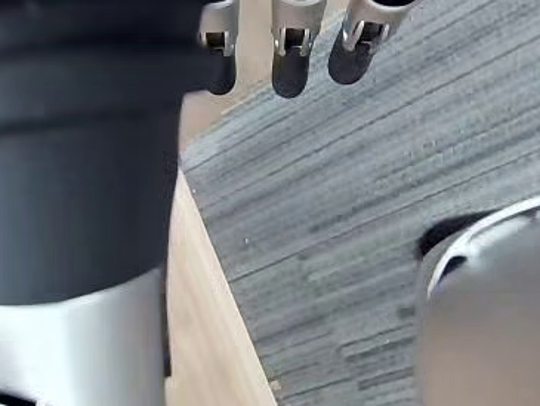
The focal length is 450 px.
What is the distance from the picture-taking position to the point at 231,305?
2.120 ft

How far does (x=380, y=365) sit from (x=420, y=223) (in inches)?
7.52

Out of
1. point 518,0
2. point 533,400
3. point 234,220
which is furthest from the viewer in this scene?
point 234,220

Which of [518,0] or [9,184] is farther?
[518,0]

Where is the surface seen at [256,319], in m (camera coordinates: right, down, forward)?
(-0.021, 0.168, 0.649)

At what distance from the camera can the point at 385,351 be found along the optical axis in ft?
1.950

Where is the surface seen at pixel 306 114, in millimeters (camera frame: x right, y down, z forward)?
(49, -121, 616)

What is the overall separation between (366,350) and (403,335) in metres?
0.052

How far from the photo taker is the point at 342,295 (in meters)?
0.610

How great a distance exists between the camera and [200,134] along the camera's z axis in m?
0.670

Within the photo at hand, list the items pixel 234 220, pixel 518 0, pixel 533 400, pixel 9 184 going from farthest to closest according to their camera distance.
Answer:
pixel 234 220
pixel 518 0
pixel 533 400
pixel 9 184

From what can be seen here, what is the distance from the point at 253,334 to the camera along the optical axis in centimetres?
65.1

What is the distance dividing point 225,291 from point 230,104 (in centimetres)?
27.4

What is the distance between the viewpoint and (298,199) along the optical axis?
62.4 centimetres

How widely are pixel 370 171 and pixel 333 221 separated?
0.082 m

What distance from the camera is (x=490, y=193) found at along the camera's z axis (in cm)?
54.9

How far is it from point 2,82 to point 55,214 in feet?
0.045

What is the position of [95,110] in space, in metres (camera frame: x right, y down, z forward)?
(-0.018, -0.009, 0.043)

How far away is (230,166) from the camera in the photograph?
0.656 metres

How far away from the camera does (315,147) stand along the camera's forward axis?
614mm

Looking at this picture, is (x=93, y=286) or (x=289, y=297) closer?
(x=93, y=286)

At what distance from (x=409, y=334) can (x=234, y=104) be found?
38.9cm

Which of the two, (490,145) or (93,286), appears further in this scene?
(490,145)
